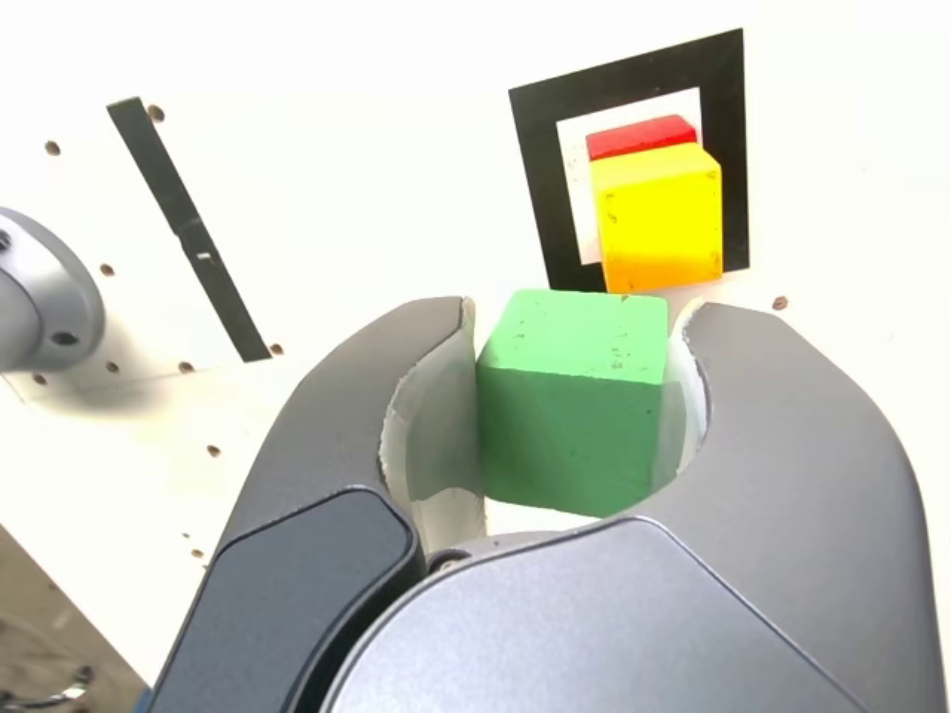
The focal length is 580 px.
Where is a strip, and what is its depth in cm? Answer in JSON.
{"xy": [186, 226], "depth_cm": 30.8}
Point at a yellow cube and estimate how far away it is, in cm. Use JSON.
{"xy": [657, 219], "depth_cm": 19.6}
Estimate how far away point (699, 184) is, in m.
0.188
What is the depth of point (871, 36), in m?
0.229
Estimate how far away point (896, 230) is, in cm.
26.6
